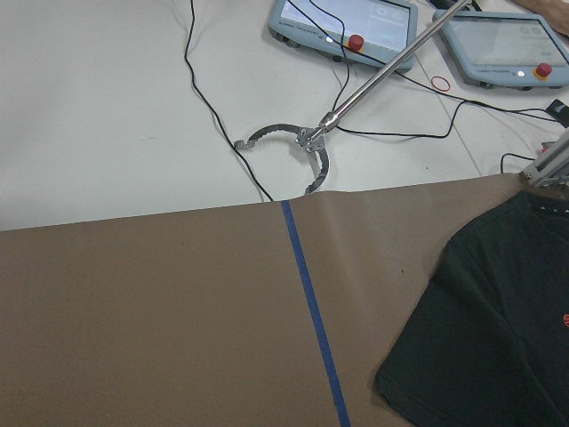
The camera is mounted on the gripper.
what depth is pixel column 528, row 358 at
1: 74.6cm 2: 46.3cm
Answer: 2: 46.3cm
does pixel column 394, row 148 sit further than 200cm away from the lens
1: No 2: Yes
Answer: 1: No
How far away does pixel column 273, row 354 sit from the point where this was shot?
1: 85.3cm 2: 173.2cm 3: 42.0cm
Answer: 3: 42.0cm
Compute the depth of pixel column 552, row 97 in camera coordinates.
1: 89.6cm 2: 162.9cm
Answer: 1: 89.6cm
